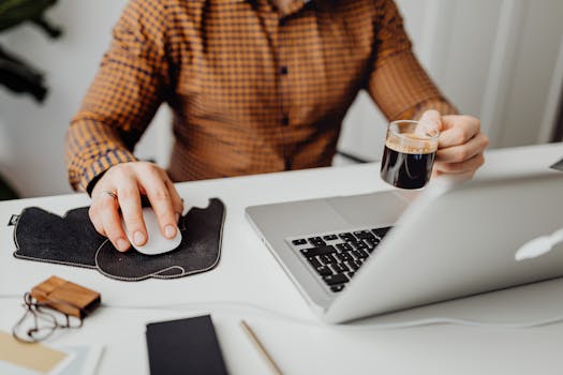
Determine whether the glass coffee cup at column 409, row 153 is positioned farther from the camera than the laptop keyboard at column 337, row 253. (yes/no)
yes
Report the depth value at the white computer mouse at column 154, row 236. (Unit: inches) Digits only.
32.7
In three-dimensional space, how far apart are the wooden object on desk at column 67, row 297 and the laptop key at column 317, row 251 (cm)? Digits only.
26.0
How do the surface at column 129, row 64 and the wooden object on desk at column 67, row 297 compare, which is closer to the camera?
wooden object on desk at column 67, row 297
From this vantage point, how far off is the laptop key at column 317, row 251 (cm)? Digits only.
80.6
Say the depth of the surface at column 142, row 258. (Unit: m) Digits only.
0.820
